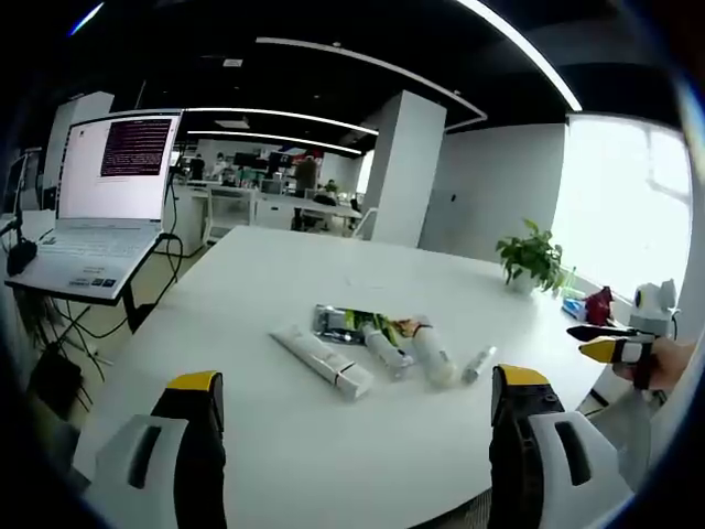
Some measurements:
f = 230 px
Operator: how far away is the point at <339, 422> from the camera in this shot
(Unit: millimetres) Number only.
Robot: 236
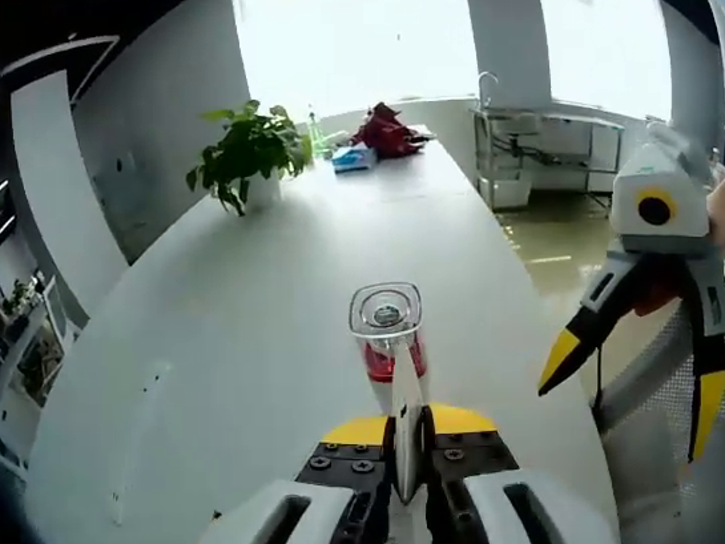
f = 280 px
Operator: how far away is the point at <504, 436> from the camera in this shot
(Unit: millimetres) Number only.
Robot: 206
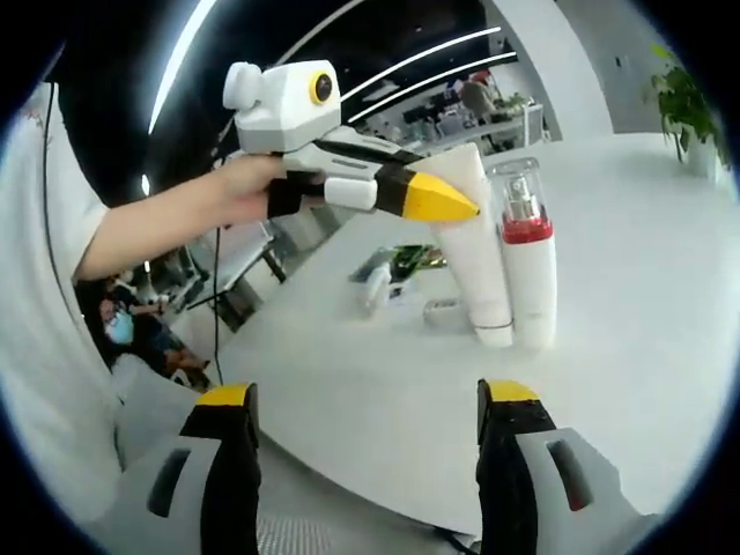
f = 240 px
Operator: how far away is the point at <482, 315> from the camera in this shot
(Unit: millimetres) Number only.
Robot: 197
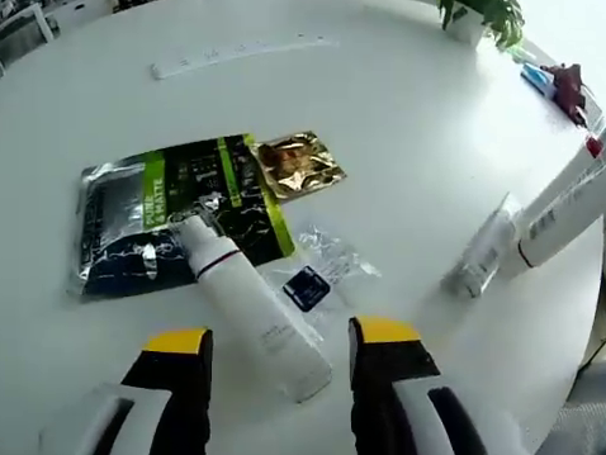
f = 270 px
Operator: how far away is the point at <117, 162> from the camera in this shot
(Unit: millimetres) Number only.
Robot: 185
